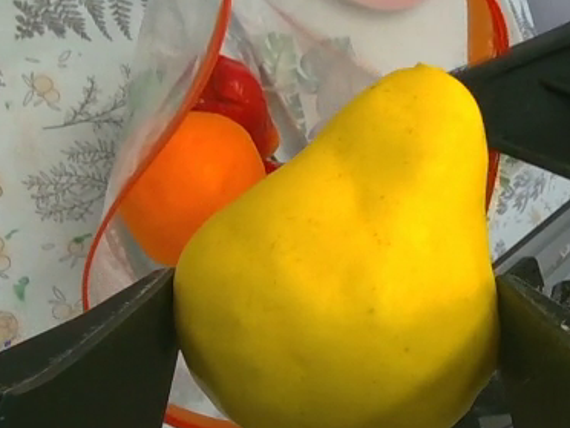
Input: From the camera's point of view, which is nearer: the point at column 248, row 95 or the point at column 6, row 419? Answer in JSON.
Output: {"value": "point at column 6, row 419"}
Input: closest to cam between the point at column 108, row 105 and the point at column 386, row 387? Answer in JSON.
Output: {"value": "point at column 386, row 387"}
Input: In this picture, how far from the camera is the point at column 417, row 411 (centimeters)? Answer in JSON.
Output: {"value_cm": 11.5}
